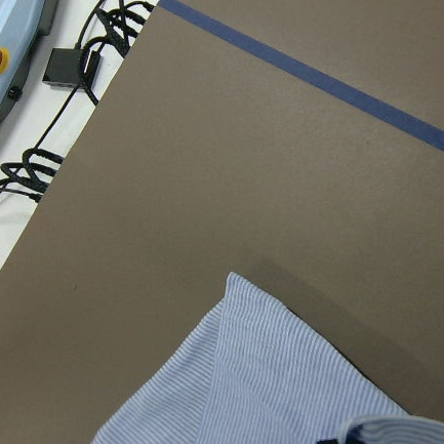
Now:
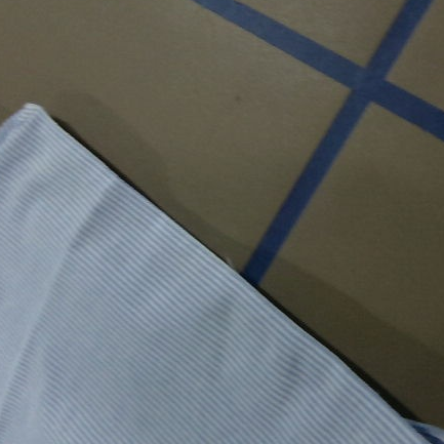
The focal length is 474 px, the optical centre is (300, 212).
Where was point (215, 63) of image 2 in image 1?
out of view
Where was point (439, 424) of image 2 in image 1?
out of view
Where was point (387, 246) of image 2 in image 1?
out of view
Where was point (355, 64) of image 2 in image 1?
out of view
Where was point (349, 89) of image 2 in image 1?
out of view
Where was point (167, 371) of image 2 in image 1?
out of view
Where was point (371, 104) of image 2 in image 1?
out of view
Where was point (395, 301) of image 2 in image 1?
out of view
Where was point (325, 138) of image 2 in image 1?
out of view
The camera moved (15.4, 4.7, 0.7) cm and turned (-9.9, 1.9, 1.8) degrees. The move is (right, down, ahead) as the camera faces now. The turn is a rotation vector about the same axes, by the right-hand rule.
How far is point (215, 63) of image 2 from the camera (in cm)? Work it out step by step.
In image 1: out of view, so can't triangulate
Depth ≈ 22.6 cm
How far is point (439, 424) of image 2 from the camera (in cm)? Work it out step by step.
In image 1: out of view, so can't triangulate
Depth ≈ 18.2 cm
